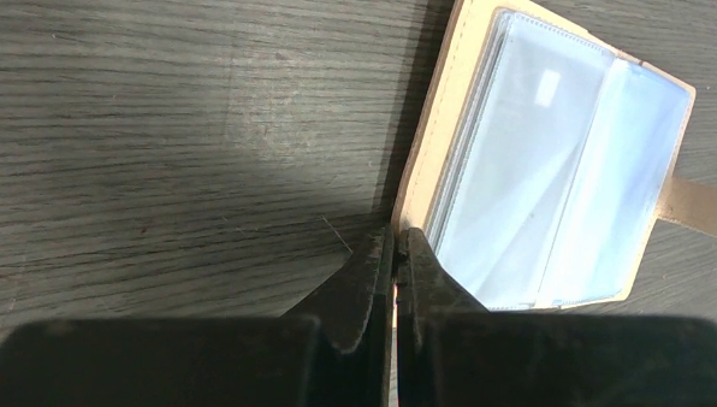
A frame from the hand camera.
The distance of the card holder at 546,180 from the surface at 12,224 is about 5.7 inches.
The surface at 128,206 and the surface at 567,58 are 5.1 inches apart.
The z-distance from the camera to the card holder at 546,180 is 6.7 inches.
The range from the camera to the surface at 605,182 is 7.5 inches.
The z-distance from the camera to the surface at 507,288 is 7.0 inches.
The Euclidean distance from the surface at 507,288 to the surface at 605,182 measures 2.3 inches.
